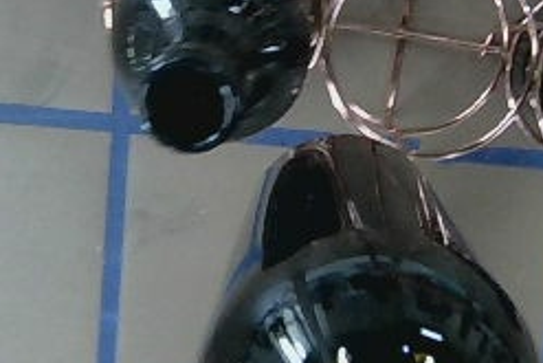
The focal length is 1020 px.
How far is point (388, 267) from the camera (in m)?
0.197
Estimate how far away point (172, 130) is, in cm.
26.3
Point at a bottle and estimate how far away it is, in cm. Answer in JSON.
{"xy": [198, 69], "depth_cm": 25.9}
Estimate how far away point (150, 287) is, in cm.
53.2
